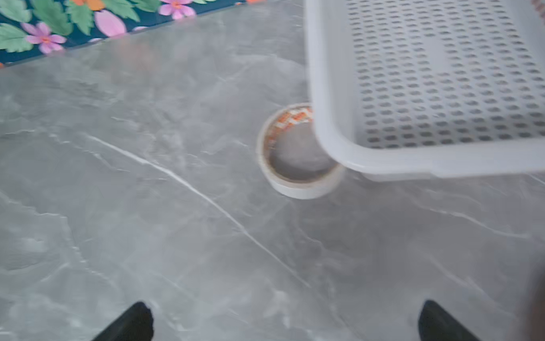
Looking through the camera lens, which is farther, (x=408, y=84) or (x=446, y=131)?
(x=408, y=84)

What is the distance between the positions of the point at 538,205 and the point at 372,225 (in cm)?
13.0

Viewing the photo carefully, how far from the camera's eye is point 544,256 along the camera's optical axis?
0.194 metres

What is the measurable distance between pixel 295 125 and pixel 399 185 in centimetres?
11.7

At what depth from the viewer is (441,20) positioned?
0.300 meters

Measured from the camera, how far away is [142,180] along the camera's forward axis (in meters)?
0.306

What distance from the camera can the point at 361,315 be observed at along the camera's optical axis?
20.5cm

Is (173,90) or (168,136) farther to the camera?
(173,90)

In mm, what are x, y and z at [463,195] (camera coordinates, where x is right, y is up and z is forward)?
(163, -20, 224)

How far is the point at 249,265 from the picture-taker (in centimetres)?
24.0

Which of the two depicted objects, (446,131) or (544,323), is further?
(446,131)

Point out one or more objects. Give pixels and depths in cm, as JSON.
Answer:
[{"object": "white perforated basket", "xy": [420, 162], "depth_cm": 13.7}, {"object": "tape roll", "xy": [293, 183], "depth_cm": 23.8}]

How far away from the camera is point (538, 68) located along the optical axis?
0.250 metres

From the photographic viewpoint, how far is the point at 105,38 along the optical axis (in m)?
0.481

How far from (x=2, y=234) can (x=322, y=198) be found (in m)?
0.361

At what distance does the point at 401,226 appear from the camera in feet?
0.740

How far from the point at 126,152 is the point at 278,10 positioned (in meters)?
0.276

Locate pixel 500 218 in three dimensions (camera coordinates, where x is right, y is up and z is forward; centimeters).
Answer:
(18.4, -3.6, 21.1)
